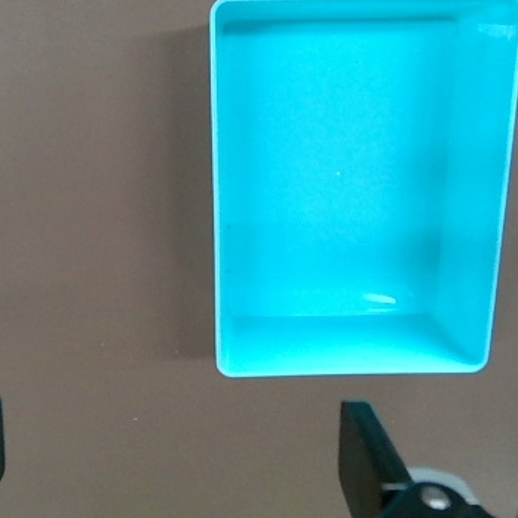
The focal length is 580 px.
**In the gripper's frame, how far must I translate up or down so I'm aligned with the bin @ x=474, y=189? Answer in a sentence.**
The TCP, moving up or down in the gripper's own frame to center on the bin @ x=474, y=189, needs to go 3.4 centimeters up.

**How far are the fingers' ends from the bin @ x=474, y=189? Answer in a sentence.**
Measured at the fingertips, my distance to the bin @ x=474, y=189 is 41.5 centimeters.

